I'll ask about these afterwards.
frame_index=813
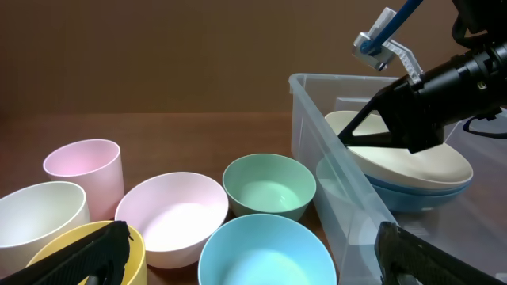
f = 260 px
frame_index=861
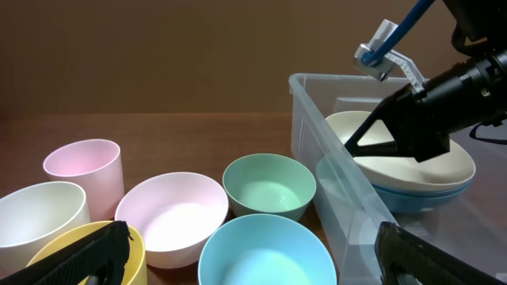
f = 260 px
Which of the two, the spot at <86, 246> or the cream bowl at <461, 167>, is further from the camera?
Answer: The cream bowl at <461, 167>.
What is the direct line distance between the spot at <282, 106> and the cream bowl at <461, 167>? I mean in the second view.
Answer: Approx. 37.6 centimetres.
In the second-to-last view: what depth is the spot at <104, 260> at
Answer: Approx. 8.1 centimetres.
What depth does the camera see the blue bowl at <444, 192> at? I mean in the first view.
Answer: Approx. 29.0 centimetres.
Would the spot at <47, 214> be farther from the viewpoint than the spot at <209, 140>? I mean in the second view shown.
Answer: No.
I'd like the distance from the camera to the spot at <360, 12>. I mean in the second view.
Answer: Approx. 54.2 centimetres.
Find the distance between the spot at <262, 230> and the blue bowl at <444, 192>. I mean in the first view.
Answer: Approx. 21.2 centimetres.
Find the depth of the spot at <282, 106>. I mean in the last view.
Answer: Approx. 63.1 centimetres.
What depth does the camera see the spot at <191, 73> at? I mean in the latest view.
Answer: Approx. 56.1 centimetres.
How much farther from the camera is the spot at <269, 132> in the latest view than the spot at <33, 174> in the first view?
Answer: 15.6 centimetres.
